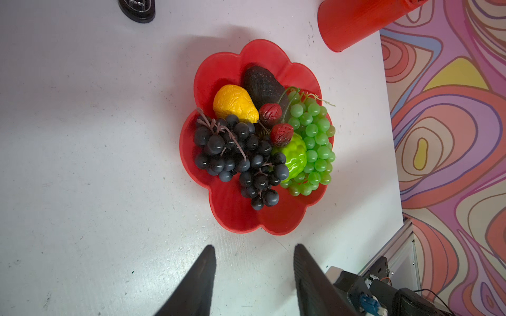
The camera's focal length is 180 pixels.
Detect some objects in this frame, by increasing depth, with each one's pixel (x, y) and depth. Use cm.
black grape bunch: [230, 147]; 19.9 cm
black plastic object: [350, 286]; 21.1 cm
yellow lemon: [230, 99]; 21.6 cm
red flower-shaped bowl: [234, 212]; 23.5 cm
dark avocado: [261, 84]; 23.9 cm
green grape bunch: [309, 119]; 26.4 cm
red container: [342, 24]; 34.3 cm
black plastic object: [385, 294]; 38.1 cm

